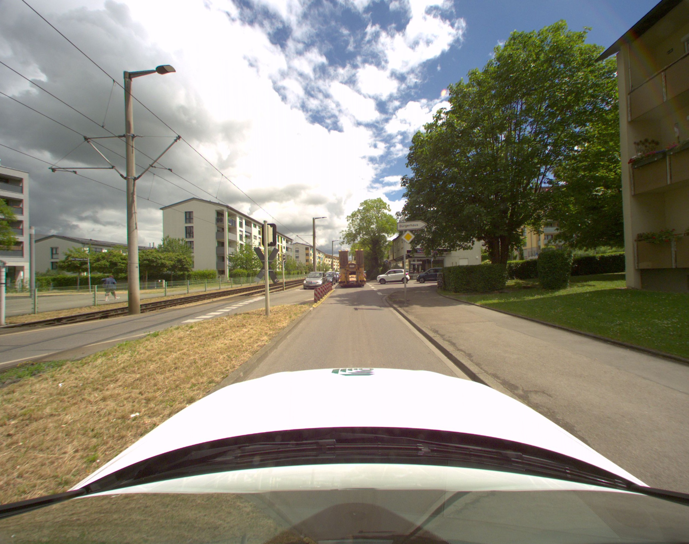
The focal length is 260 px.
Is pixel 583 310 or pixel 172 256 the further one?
pixel 172 256

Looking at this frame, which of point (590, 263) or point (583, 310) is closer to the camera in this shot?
point (583, 310)

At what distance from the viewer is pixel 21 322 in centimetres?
967

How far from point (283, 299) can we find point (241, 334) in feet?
28.3

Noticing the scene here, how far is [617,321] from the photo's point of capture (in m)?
5.48

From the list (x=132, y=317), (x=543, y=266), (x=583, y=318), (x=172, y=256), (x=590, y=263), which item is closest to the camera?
(x=583, y=318)

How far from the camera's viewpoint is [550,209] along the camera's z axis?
45.6ft

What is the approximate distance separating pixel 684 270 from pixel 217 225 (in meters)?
54.1

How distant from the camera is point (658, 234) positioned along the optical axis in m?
8.67

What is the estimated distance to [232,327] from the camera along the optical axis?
22.0 ft

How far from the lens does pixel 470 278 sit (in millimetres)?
13376

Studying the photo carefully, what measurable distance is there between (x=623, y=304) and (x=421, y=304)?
5.73 meters

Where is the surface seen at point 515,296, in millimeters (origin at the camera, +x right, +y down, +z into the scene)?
(6636, 1006, 10332)

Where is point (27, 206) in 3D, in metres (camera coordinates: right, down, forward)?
(-43.20, -8.49, 34.63)

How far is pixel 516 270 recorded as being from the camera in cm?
1971

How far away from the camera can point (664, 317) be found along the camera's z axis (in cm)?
577

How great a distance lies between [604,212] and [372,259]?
28.5 m

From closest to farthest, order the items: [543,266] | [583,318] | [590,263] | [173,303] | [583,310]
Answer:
1. [583,318]
2. [583,310]
3. [543,266]
4. [173,303]
5. [590,263]

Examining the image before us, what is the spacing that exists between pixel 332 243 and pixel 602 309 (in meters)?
62.3

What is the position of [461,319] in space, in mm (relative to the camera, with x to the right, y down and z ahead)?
(3087, 1326, 7096)

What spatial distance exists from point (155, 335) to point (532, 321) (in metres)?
9.05

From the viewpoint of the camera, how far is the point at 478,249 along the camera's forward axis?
3460 cm

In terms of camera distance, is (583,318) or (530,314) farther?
(530,314)
